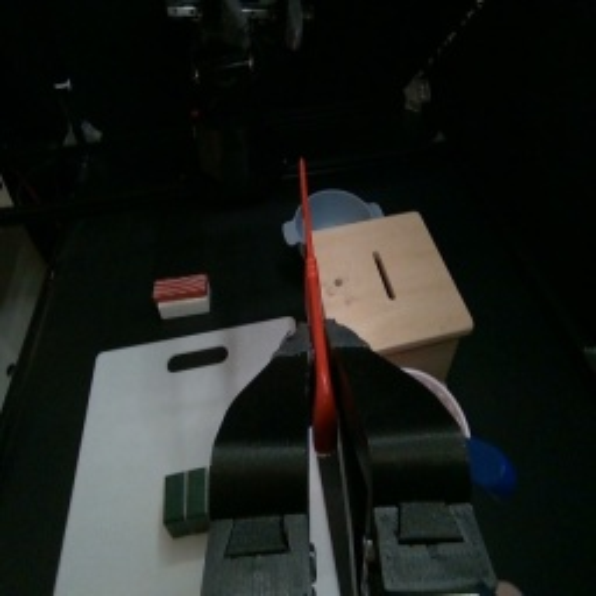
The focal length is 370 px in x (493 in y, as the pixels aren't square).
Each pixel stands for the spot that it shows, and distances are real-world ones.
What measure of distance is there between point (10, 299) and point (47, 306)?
12.16 inches

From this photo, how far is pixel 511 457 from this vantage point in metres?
0.41

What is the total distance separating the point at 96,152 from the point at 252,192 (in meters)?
0.37

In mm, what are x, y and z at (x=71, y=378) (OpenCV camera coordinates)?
(-301, 78, 474)

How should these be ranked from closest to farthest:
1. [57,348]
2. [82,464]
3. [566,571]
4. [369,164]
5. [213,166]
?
[566,571], [82,464], [57,348], [213,166], [369,164]

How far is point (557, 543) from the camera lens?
36.6 centimetres

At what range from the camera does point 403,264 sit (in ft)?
1.38

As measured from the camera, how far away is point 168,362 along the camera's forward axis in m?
0.48

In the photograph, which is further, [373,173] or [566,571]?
[373,173]

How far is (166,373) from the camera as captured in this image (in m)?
0.47

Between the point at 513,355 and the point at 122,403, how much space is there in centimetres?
51.2

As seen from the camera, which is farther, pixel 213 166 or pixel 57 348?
pixel 213 166

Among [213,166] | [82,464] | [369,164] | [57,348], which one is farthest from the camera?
[369,164]

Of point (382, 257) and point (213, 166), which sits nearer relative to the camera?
point (382, 257)

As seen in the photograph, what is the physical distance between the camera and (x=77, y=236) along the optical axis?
622mm

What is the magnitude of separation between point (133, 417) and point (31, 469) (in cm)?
11.4

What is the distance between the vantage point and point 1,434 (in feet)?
1.41

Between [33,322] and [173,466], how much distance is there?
0.29 m

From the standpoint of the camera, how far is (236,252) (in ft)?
1.95

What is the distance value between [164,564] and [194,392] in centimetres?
15.0

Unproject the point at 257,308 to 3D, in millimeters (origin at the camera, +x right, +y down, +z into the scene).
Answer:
(-63, 11, 533)

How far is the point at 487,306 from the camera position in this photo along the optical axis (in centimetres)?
53.0

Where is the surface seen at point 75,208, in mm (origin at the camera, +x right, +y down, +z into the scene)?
(-403, -121, 647)
